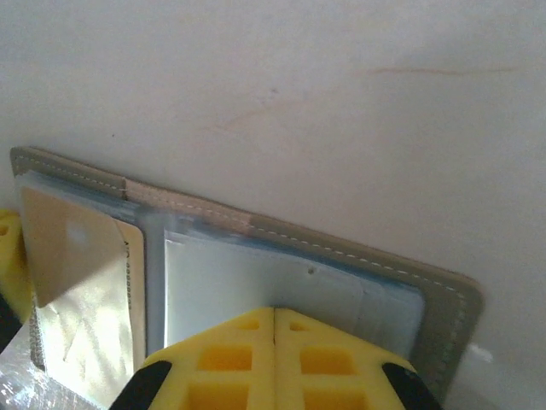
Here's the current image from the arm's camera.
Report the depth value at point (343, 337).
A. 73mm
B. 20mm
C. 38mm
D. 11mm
A.
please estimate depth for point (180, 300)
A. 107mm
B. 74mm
A.
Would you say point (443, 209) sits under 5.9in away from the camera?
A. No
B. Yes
B.
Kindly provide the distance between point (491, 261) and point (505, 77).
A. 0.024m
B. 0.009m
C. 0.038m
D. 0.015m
C.
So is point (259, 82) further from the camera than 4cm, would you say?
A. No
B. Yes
B.
